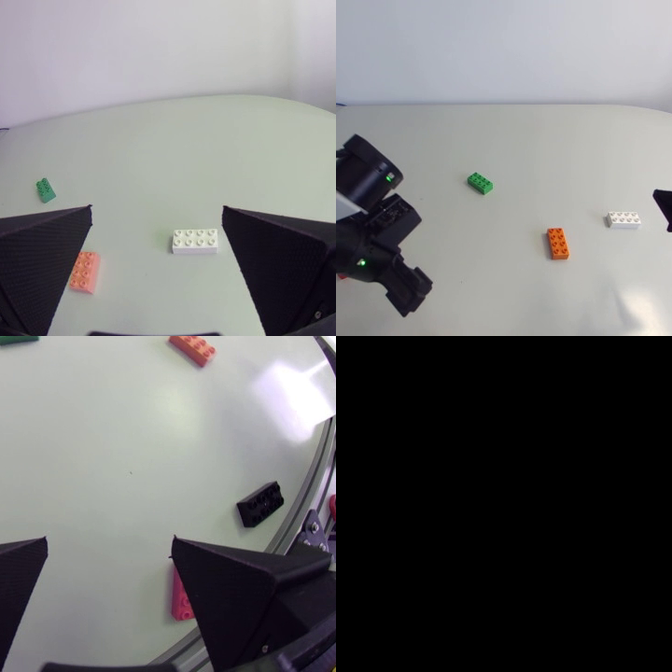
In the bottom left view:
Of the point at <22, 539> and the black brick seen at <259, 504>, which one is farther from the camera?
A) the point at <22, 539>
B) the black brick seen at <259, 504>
B) the black brick seen at <259, 504>
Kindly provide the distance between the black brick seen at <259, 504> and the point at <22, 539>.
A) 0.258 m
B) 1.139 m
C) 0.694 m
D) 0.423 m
A) 0.258 m
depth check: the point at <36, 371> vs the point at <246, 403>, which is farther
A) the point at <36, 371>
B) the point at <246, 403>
B) the point at <246, 403>
